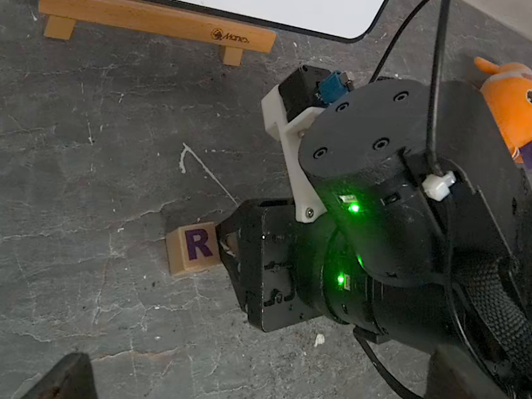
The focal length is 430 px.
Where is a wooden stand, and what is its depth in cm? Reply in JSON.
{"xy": [67, 4], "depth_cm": 30.0}
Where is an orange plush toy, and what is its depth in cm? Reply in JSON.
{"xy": [515, 92], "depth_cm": 54.9}
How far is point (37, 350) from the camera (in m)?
0.267
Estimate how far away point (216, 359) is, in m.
0.319
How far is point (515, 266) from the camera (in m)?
0.155
